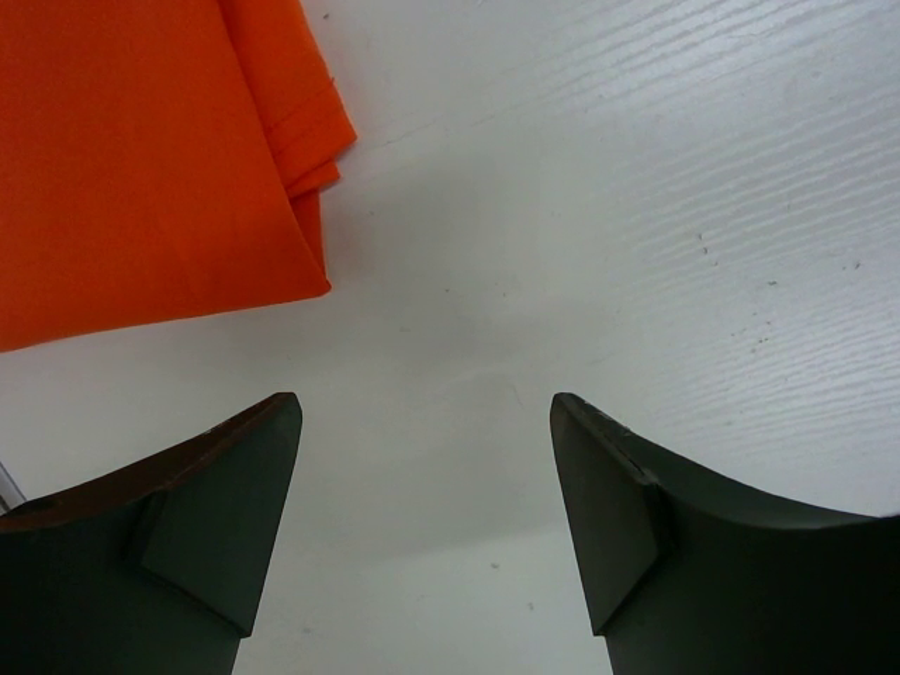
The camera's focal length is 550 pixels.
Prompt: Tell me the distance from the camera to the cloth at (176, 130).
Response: About 16.1 cm from the camera.

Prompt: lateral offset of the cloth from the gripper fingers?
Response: 7.3 cm left, approximately.

